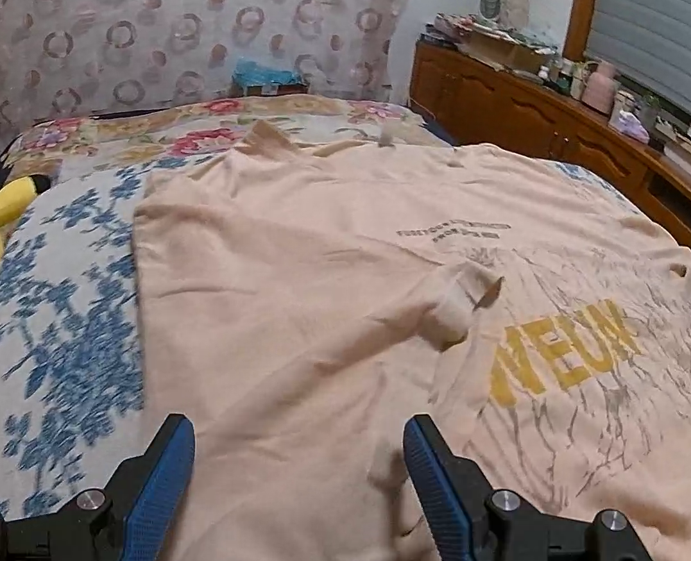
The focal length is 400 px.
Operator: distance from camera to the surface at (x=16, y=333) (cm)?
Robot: 14.7
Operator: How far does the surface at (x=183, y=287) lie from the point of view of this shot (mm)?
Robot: 175
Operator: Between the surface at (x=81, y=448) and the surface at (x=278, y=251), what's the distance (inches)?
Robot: 5.5
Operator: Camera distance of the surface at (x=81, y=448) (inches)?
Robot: 4.5
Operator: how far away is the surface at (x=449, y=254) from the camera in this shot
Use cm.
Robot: 23.9
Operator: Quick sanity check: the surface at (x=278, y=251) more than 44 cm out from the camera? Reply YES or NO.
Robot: NO
